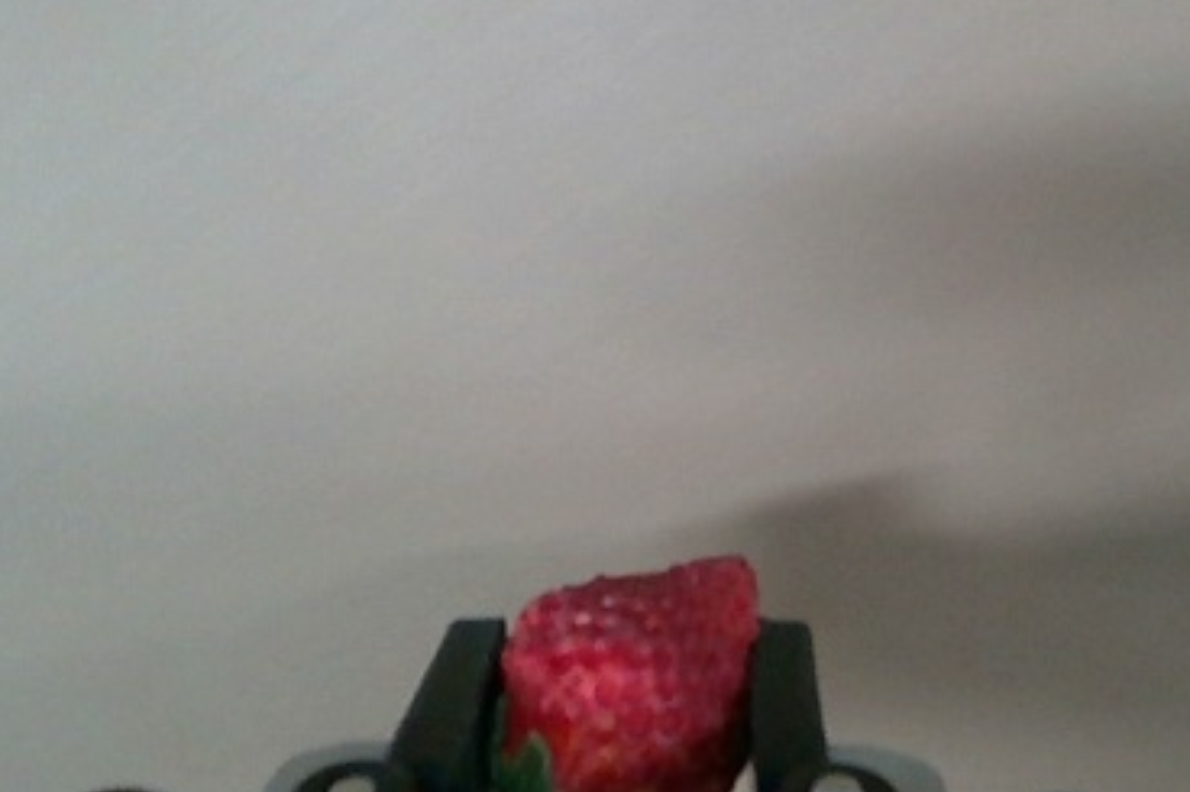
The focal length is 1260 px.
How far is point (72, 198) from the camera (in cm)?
21.7
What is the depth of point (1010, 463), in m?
0.20
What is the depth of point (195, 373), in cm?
21.7
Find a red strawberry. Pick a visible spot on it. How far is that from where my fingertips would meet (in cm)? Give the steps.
Where the fingertips would meet: at (634, 696), depth ≈ 16.4 cm
Red strawberry: at (628, 706), depth ≈ 12.8 cm
Forward = object depth − fingertip depth = 12.8 − 16.4 = -3.6 cm
Right of the fingertips ≈ 0.2 cm
Down from the fingertips ≈ -1.2 cm
Straight-line distance = √(forward² + right² + down²) = √((-3.6)² + 0.2² + (-1.2)²) = 3.8 cm
